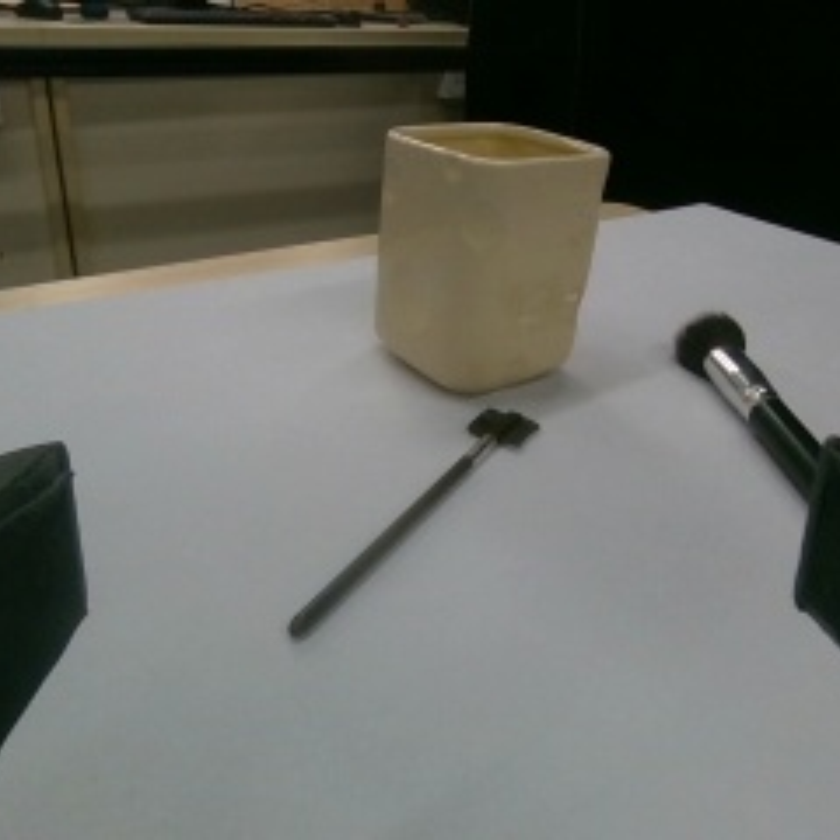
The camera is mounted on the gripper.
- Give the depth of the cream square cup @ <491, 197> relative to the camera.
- About 12.0 inches.
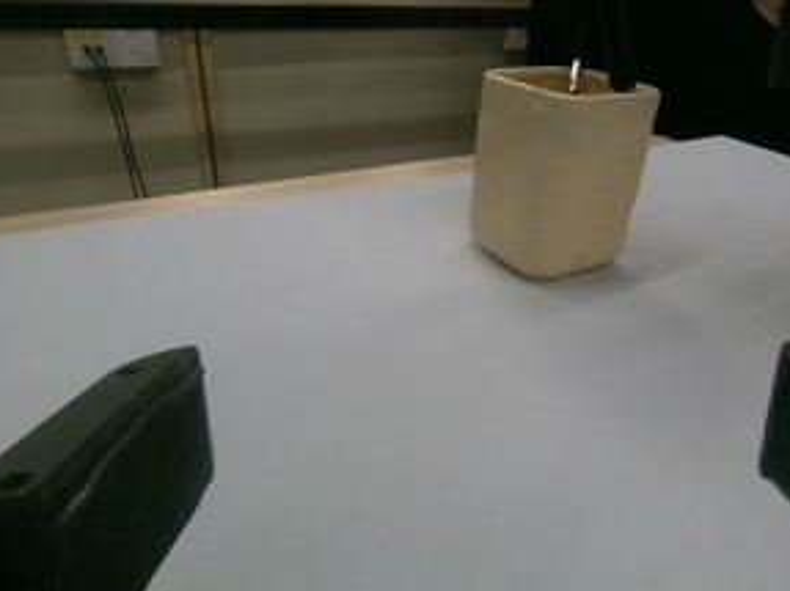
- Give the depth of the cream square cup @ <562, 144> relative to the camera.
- About 12.2 inches.
